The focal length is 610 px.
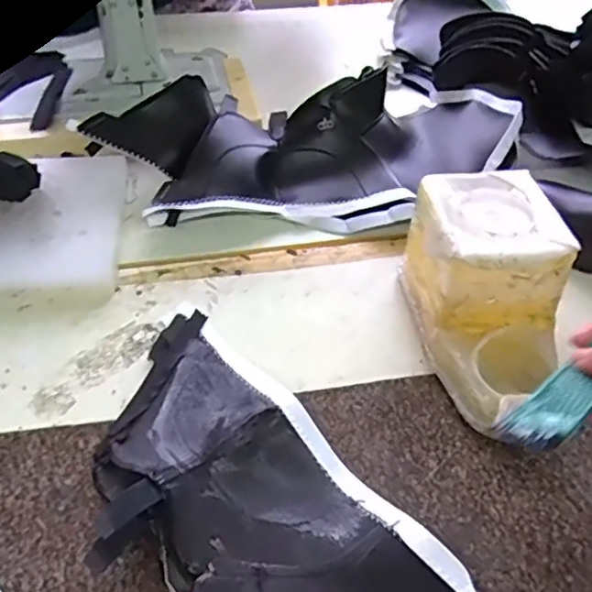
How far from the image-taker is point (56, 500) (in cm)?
45.9

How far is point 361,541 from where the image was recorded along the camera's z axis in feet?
1.419

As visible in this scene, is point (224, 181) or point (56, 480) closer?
point (56, 480)

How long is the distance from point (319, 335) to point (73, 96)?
483mm

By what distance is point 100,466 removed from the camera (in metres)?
0.472

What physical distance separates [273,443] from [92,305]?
0.238 m

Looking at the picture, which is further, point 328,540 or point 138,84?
point 138,84

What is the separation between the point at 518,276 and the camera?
0.485m

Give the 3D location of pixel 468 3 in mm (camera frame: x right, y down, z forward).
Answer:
(268, -453, 947)

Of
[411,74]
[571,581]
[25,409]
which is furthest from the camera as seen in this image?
[411,74]

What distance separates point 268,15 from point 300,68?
0.320 feet

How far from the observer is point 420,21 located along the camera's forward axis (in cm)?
93.7

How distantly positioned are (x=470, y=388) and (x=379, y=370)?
9.5 centimetres

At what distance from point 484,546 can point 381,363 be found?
181 millimetres

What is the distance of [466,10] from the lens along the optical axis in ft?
3.100

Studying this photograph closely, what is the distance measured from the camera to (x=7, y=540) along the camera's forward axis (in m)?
0.439

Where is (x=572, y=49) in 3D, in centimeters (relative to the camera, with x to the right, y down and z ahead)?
(34.2, -30.5, 75.7)

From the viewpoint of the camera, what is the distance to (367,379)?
0.557 m

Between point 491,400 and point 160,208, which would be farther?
point 160,208

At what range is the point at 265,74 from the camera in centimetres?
103.4

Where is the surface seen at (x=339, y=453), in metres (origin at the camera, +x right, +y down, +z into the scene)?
(0.035, 0.125, 0.487)

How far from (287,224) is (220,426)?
0.900 ft

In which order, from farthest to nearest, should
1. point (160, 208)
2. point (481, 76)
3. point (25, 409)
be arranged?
point (481, 76) > point (160, 208) > point (25, 409)
